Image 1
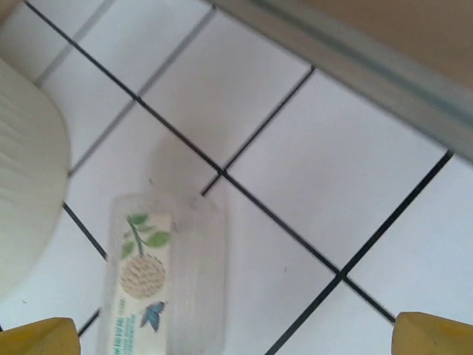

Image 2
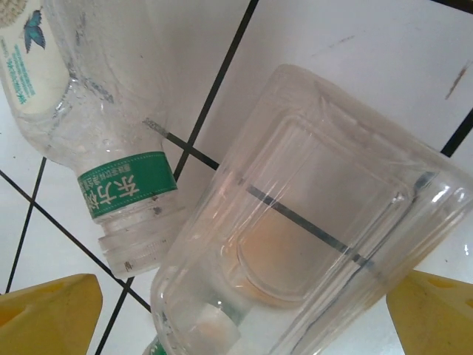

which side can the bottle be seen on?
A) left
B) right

B

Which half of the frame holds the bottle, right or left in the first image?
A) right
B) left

B

